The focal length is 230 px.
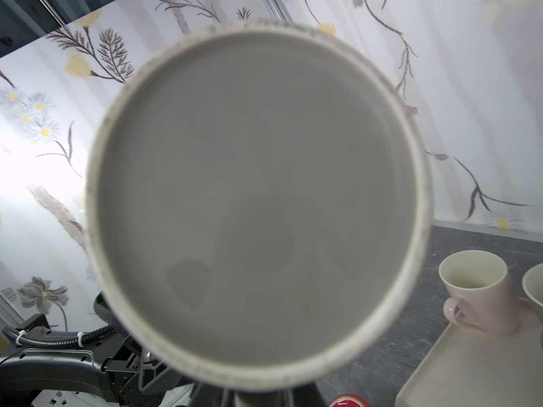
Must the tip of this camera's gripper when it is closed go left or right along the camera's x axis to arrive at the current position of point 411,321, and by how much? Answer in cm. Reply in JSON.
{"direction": "right", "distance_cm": 28.4}

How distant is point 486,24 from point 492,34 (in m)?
0.02

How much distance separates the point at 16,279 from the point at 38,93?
1.476 feet

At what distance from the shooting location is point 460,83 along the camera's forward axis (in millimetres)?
467

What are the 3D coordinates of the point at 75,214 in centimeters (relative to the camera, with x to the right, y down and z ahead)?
(-52.5, 2.8, 57.7)

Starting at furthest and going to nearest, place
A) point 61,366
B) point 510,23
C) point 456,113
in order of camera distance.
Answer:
point 456,113 → point 510,23 → point 61,366

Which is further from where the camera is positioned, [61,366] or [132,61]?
[132,61]

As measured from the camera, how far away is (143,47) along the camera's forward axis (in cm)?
58.6

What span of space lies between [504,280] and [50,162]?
3.072 ft

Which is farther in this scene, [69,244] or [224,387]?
[69,244]

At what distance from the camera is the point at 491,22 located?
0.39 metres

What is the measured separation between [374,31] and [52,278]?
3.242 feet

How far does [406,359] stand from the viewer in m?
0.43

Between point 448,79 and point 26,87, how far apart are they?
972mm

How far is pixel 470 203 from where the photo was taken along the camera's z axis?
1.928 ft

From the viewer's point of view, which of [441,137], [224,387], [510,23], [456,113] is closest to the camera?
[224,387]

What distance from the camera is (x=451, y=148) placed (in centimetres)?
55.2

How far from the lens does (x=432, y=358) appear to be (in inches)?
15.97

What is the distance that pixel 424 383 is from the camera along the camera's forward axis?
0.38 m

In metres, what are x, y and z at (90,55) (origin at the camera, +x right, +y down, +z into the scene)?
(-0.475, -0.362, 0.558)

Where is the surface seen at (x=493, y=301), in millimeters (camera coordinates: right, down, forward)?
(301, 124, 338)

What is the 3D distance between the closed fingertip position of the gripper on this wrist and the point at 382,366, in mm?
464

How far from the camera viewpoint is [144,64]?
22.76 inches

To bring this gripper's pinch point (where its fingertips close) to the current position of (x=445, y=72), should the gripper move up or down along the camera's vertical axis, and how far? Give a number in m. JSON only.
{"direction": "up", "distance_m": 0.292}

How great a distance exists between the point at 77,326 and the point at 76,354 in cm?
44.8

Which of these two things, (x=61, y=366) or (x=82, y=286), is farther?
(x=82, y=286)

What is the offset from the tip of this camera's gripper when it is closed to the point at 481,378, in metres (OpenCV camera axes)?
(0.302, 0.184, 0.258)
